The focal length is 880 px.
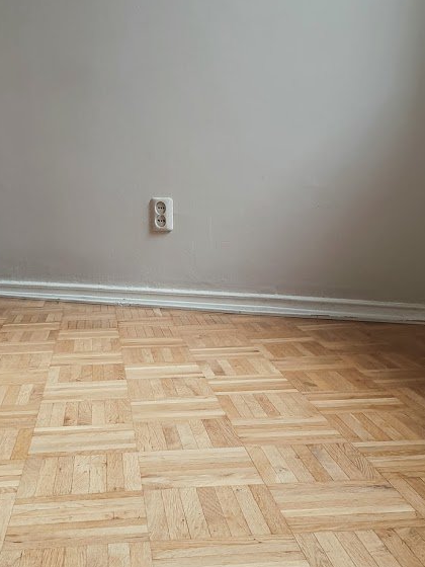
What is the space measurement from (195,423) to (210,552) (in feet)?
1.58

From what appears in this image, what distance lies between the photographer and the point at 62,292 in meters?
2.72

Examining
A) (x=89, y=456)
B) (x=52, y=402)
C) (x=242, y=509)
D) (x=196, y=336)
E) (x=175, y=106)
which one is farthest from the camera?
(x=175, y=106)

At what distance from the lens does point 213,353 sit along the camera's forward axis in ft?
6.32

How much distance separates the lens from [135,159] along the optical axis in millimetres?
2608

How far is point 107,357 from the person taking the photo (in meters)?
1.87

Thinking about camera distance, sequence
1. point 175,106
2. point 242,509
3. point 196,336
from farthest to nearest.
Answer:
point 175,106 → point 196,336 → point 242,509

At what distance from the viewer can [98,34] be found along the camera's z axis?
2.61m

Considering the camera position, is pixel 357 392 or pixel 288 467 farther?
pixel 357 392

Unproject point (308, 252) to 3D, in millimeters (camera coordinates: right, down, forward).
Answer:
(264, -84, 2461)

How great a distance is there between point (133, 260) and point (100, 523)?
67.2 inches

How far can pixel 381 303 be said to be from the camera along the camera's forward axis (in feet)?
7.83

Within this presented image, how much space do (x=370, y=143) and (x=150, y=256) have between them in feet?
2.34

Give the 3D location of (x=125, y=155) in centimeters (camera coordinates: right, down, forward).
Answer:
(-26, -37, 262)

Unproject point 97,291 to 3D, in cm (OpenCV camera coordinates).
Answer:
(-35, 2, 268)

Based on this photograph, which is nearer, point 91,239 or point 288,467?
point 288,467

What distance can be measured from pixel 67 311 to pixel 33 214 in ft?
1.28

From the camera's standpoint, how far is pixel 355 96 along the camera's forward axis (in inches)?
93.7

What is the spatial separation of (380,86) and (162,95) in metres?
0.62

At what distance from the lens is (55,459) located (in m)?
1.19

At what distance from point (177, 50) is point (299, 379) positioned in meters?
1.22

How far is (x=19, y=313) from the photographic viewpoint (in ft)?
8.11
